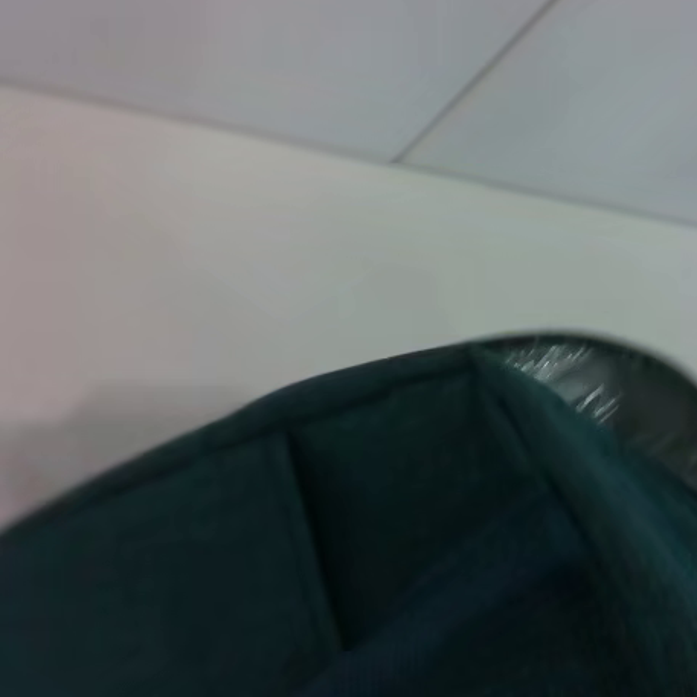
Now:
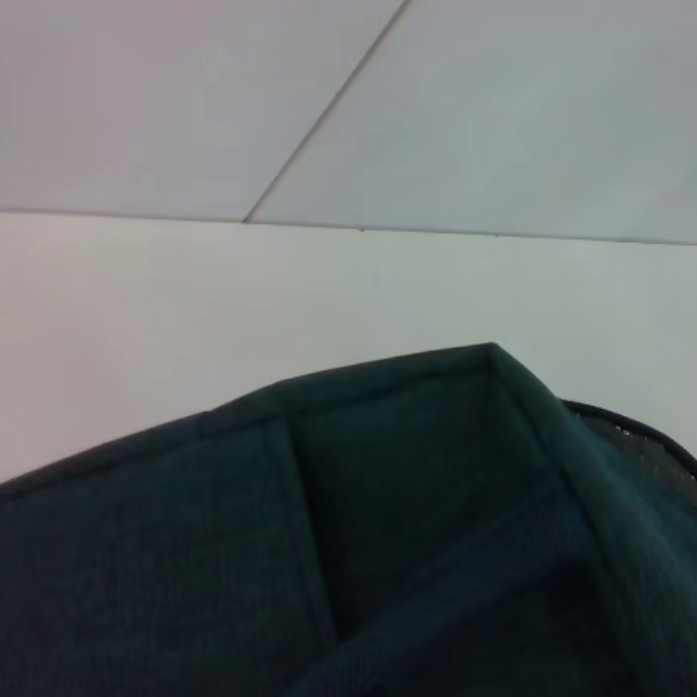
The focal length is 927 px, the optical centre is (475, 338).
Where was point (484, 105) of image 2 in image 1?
[639, 76]
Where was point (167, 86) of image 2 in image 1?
[344, 20]
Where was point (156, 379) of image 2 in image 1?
[297, 303]
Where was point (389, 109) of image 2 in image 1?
[547, 68]
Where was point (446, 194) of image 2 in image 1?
[584, 163]
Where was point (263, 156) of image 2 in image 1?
[419, 102]
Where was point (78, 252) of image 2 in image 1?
[238, 174]
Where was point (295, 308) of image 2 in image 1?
[428, 256]
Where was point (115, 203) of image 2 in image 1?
[275, 132]
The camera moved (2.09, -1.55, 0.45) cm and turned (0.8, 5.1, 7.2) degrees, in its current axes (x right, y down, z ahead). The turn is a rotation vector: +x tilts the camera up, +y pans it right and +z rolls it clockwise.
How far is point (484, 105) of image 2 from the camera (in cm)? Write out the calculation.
Same point in image 1: (639, 76)
Lens distortion: small
Corrected for the turn = (639, 76) rotated by (-0.8, -5.1, -7.2) degrees = (522, 79)
Disparity in x = 522 - 484 = 38 px
Pixels from centre = 522 - 475 = 47 px
Depth = (focal length * move right - pixels from centre * move ahead) / disparity = (927 * 2.09 - 47 * 0.45) / 38 = (1937.43 - 21.15) / 38 = 1916.28 / 38 = 50.4 cm
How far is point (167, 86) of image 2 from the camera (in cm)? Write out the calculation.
Same point in image 1: (344, 20)
Lens distortion: small
Corrected for the turn = (344, 20) rotated by (-0.8, -5.1, -7.2) degrees = (221, 53)
Disparity in x = 221 - 167 = 54 px
Pixels from centre = 221 - 475 = -254 px
Depth = (focal length * move right - pixels from centre * move ahead) / disparity = (927 * 2.09 - (-254) * 0.45) / 54 = (1937.43 - (-114.3)) / 54 = 2051.73 / 54 = 38.0 cm
